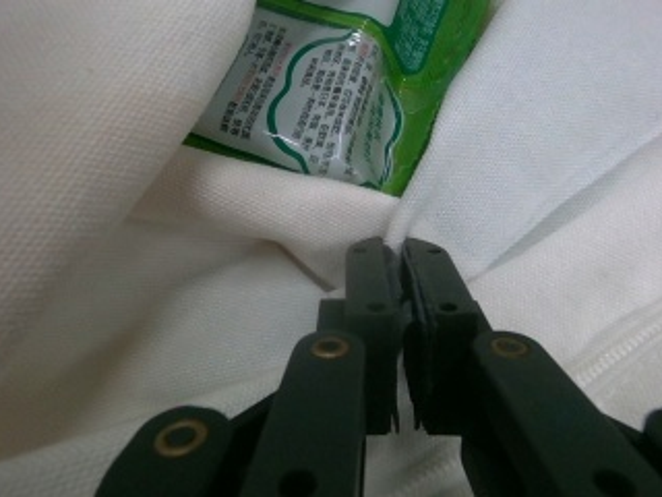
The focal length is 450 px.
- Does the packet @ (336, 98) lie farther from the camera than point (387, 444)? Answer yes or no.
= yes
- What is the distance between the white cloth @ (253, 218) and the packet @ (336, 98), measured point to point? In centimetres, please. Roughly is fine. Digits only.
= 4
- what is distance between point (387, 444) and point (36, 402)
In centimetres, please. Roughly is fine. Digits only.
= 7
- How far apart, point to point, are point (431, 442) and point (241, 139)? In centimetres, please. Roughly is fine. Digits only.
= 8
